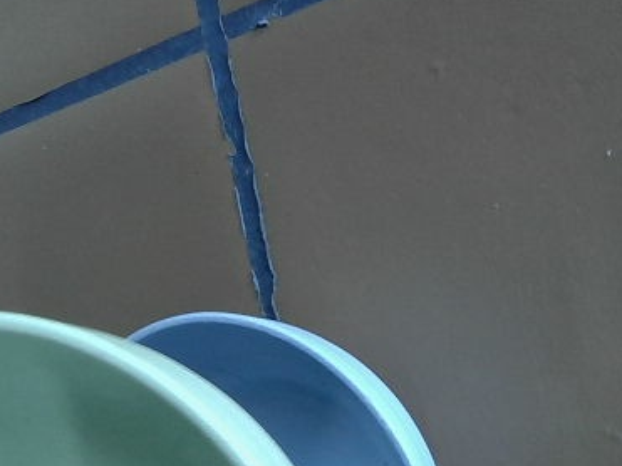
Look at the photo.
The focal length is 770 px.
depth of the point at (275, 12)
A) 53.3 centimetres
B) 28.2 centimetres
B
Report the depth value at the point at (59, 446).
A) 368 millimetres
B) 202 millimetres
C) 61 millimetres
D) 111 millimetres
B
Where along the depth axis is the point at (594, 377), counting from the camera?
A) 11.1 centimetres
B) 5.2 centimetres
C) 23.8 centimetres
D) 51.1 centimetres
C
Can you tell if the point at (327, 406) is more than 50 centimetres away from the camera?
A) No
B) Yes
A
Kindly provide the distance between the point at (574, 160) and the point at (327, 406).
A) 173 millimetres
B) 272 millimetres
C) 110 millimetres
C
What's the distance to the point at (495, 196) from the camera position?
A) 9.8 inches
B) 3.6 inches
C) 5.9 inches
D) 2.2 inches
A
